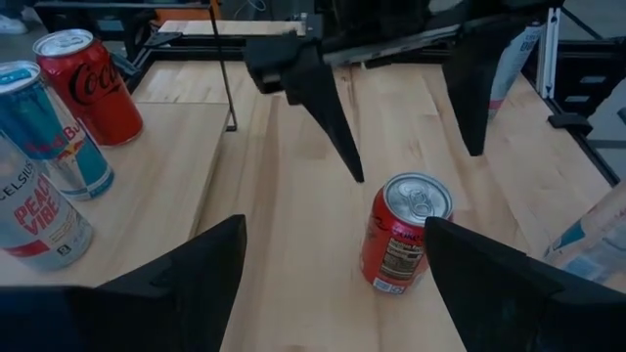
Measured against the silver can near (46, 233) and the red can near (79, 71), the gripper tips sit closer to the silver can.
